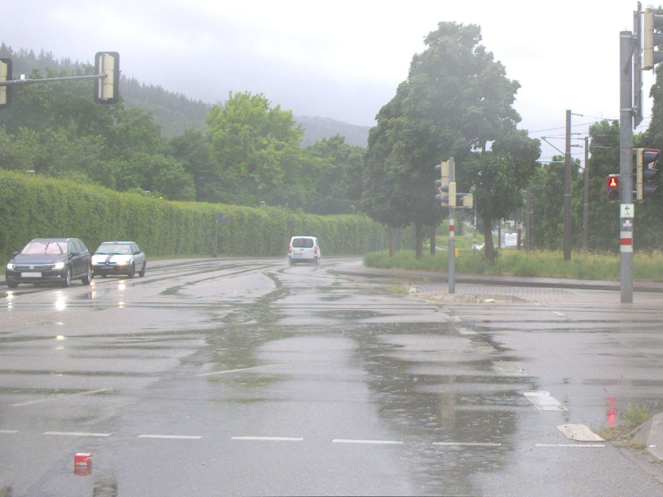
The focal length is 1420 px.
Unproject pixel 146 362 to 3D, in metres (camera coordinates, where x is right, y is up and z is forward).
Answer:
(-2.09, -1.28, 16.13)

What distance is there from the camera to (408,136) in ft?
181

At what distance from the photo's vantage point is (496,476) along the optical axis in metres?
8.71

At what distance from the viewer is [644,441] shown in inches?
402

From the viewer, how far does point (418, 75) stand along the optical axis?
64.8 metres

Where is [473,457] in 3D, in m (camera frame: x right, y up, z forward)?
(0.94, -1.38, 9.42)

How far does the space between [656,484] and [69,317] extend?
17.2 metres

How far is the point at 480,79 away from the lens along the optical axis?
173 feet

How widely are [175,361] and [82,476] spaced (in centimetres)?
744

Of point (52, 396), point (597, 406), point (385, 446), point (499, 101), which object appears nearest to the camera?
point (385, 446)

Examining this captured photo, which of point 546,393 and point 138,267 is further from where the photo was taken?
point 138,267

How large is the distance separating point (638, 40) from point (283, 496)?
990 inches

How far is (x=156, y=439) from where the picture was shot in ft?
34.1

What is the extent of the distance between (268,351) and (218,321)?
6.19 meters

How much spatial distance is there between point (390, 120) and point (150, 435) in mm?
54612

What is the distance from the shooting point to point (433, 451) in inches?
380

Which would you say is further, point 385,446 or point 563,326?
point 563,326

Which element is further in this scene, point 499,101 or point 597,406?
point 499,101

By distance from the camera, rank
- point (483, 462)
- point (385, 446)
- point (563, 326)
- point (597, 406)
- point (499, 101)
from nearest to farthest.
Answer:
point (483, 462) → point (385, 446) → point (597, 406) → point (563, 326) → point (499, 101)

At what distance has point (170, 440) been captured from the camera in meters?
10.3

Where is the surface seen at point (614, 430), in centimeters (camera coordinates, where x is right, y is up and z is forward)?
(208, -133, 1041)

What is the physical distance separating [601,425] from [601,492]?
2880 millimetres

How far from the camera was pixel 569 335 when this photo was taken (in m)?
20.9
